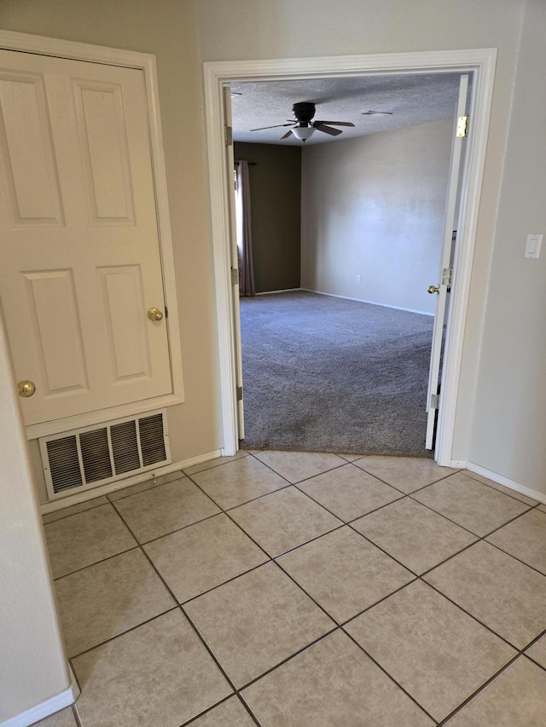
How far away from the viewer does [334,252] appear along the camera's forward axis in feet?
26.2

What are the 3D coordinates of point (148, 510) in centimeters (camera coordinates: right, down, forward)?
(-61, 73, 229)

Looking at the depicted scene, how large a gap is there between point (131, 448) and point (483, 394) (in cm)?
189

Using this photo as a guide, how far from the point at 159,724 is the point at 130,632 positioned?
348 millimetres

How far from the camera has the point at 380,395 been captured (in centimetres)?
366

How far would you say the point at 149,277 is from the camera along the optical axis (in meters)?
2.30

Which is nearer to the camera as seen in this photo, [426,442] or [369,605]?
[369,605]

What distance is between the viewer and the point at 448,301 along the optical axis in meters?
2.53

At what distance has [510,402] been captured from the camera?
237cm

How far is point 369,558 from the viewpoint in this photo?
1937 millimetres

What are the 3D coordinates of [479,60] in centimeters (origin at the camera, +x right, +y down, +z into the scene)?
(92, -135, 207)

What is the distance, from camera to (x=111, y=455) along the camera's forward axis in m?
2.42

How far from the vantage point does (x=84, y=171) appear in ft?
6.64

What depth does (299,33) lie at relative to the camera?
2146mm

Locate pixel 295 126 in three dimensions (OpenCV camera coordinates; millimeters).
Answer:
(254, -2662, 5234)

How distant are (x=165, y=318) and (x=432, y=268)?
492 cm

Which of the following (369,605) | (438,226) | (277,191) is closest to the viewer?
(369,605)

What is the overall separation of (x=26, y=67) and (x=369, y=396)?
2862 mm

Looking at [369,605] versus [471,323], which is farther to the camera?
[471,323]

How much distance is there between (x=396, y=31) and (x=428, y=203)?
4444mm

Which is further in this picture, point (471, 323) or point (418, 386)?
point (418, 386)

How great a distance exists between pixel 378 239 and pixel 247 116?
272 cm

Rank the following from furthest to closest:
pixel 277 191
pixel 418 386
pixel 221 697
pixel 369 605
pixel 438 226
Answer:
1. pixel 277 191
2. pixel 438 226
3. pixel 418 386
4. pixel 369 605
5. pixel 221 697
